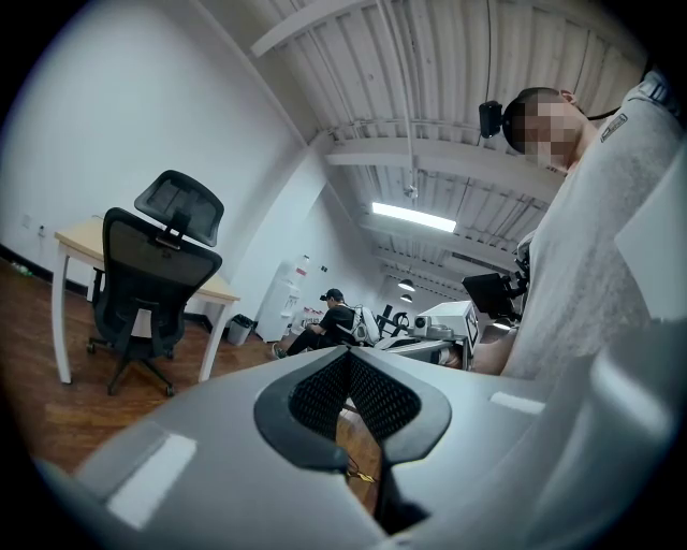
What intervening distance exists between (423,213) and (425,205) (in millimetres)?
782

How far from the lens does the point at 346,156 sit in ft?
5.808

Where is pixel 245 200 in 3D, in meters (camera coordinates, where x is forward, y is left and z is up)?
(1.524, 1.094, 0.770)

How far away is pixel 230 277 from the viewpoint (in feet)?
4.909

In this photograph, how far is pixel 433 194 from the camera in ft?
7.018

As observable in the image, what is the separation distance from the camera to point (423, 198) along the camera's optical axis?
2308mm

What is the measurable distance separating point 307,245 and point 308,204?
0.735 meters

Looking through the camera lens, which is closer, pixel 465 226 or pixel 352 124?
pixel 352 124

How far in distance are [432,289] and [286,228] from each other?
4605 mm

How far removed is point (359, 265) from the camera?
450.2 cm

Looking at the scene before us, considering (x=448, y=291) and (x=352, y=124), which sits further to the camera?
(x=448, y=291)

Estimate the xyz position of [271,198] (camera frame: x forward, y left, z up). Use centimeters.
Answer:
(165.5, 84.4, 82.4)

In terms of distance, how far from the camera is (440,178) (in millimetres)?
1799

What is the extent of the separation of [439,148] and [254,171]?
1974mm

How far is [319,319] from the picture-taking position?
330.4 centimetres

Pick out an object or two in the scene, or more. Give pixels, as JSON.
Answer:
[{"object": "chair", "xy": [149, 280]}]

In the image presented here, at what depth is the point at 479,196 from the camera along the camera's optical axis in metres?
1.684

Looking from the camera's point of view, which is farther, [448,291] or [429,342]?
[448,291]
